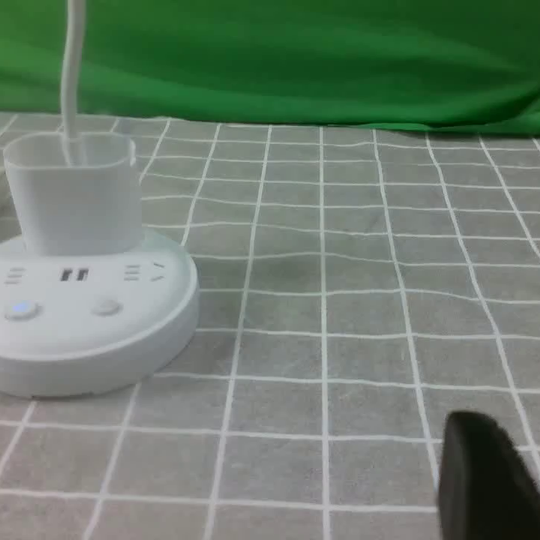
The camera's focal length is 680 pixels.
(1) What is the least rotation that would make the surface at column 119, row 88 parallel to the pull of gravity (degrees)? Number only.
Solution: 27
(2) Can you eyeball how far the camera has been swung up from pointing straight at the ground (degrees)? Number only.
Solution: 57
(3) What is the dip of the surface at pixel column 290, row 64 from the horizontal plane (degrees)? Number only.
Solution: 86
